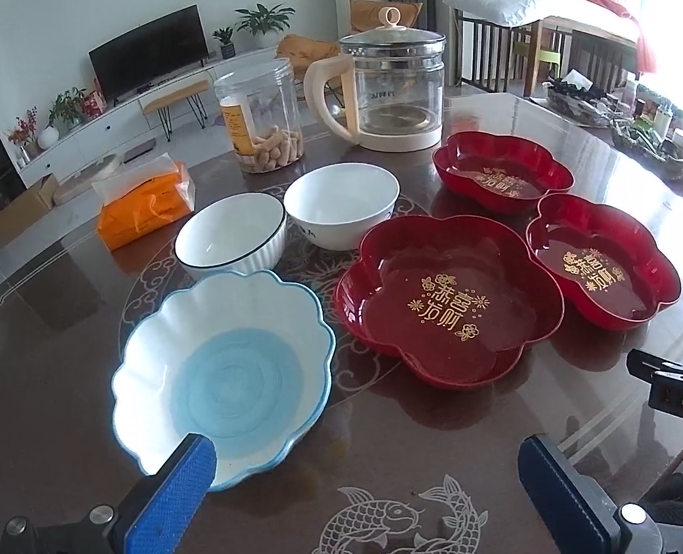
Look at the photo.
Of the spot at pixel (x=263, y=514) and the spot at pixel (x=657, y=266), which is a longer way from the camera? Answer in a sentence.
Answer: The spot at pixel (x=657, y=266) is the more distant one.
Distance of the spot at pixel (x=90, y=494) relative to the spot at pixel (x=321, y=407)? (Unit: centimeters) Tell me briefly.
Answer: About 24.0 cm apart.
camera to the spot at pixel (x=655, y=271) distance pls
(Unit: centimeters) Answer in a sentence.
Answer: I'd estimate 27.6 cm.
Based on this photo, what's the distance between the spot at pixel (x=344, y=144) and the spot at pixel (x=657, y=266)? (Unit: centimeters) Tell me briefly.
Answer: Around 47.5 cm, point to point.
